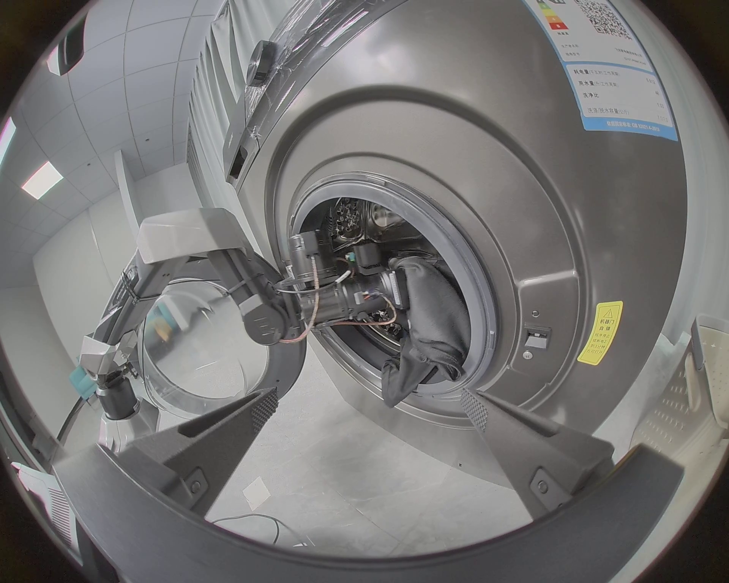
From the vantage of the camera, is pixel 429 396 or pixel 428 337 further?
pixel 429 396

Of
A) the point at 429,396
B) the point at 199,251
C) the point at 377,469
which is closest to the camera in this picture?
the point at 199,251

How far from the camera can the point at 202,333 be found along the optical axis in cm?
33.9

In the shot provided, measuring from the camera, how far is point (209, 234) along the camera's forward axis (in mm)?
196

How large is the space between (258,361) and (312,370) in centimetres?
57.8

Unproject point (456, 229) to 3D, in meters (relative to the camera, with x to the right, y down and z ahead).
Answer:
(0.068, -0.046, 0.135)

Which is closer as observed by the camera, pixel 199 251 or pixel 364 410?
pixel 199 251

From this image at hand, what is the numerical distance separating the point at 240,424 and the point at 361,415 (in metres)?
0.67

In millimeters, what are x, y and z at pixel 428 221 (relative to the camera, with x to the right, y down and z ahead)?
(50, -55, 144)

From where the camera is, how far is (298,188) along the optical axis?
23.7 cm

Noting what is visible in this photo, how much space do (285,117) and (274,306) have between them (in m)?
0.23

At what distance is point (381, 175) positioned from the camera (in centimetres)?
15.4

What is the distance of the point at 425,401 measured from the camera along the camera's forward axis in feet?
0.96

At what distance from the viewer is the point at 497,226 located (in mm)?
115

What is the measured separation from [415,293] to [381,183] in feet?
0.44

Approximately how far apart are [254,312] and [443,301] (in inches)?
9.19

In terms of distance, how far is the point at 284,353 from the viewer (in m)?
0.40

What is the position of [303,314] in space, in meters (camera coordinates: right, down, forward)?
(-0.076, 0.029, 0.239)

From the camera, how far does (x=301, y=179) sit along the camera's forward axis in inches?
8.74

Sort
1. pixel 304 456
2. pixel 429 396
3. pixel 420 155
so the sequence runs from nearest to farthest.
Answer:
pixel 420 155, pixel 429 396, pixel 304 456

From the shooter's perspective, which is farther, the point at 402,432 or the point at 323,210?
the point at 402,432

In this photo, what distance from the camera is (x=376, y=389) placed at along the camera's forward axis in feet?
1.27

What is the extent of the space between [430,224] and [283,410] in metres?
0.89
